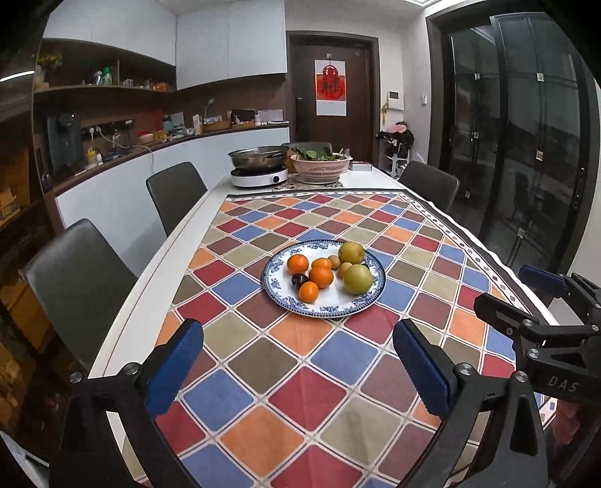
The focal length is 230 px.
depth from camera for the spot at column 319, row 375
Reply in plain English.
The camera sees the spot at column 319, row 375 at a depth of 0.258 metres.
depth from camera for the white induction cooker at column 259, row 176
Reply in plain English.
The camera sees the white induction cooker at column 259, row 176 at a depth of 0.860 metres.
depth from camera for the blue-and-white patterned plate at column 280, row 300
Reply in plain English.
The camera sees the blue-and-white patterned plate at column 280, row 300 at a depth of 0.356 metres.
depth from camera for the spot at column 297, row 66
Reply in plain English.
The camera sees the spot at column 297, row 66 at a depth of 1.833 metres.
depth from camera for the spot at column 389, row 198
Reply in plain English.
The camera sees the spot at column 389, row 198 at a depth of 0.783 metres.
